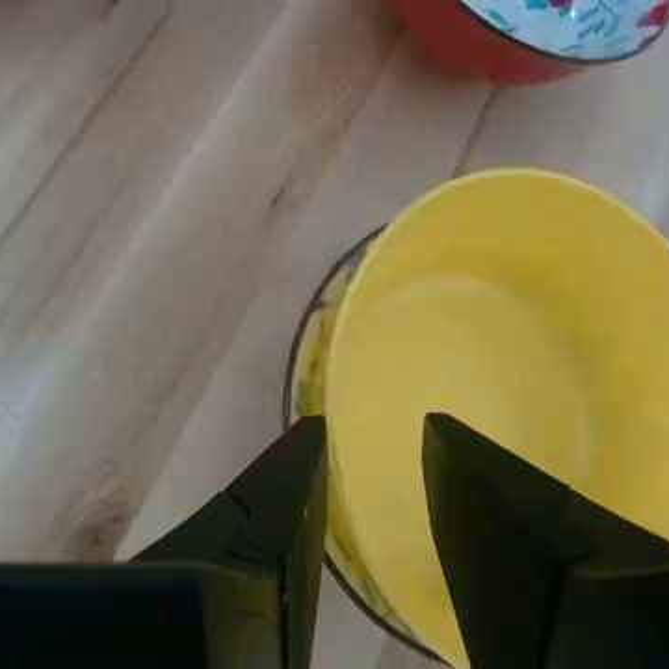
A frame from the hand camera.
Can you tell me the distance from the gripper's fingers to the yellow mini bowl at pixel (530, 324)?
~0.095 meters
